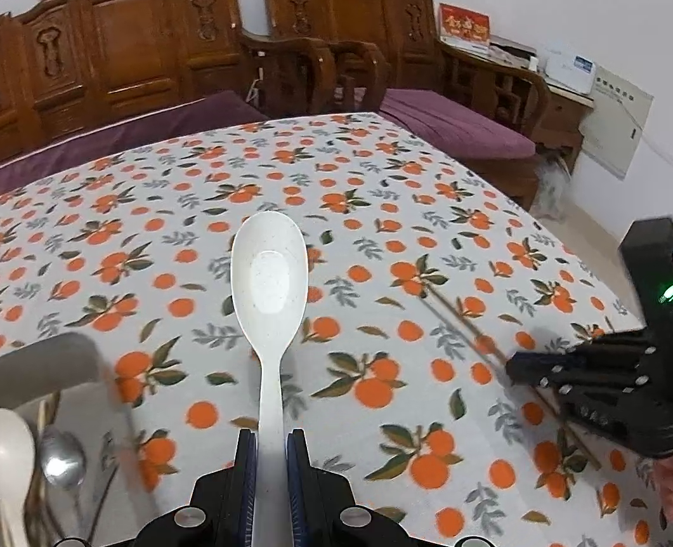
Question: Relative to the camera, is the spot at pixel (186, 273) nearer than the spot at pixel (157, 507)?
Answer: No

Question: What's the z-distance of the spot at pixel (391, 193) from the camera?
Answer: 47.9 cm.

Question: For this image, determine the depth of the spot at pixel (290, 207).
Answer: Maybe 42.9 cm.

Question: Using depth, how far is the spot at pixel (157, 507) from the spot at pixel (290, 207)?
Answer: Around 33.0 cm, point to point.

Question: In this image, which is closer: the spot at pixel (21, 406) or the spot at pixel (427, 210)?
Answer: Going with the spot at pixel (21, 406).

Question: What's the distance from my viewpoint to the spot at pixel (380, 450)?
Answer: 22.8 cm or so.

